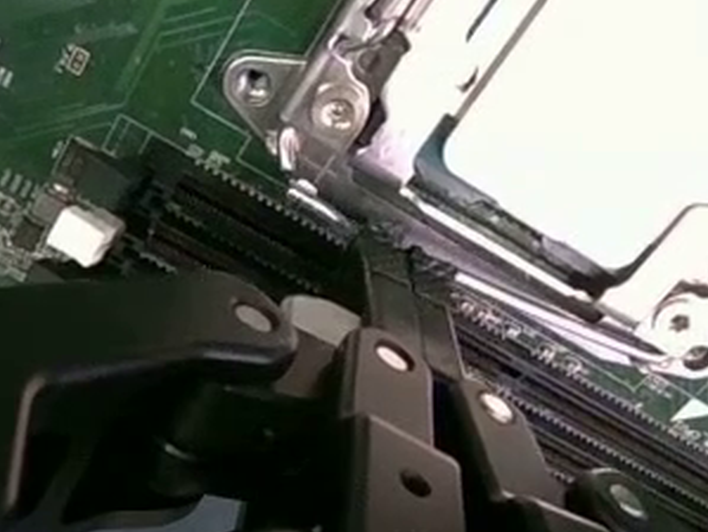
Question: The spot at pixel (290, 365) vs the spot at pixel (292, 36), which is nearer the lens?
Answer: spot at pixel (290, 365)

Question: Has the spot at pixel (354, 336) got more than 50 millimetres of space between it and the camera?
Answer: Yes

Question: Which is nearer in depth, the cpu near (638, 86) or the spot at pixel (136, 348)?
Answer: spot at pixel (136, 348)

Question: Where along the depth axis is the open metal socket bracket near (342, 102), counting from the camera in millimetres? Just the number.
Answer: 145

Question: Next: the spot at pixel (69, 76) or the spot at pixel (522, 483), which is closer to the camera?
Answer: spot at pixel (522, 483)

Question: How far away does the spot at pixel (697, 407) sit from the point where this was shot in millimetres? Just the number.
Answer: 179

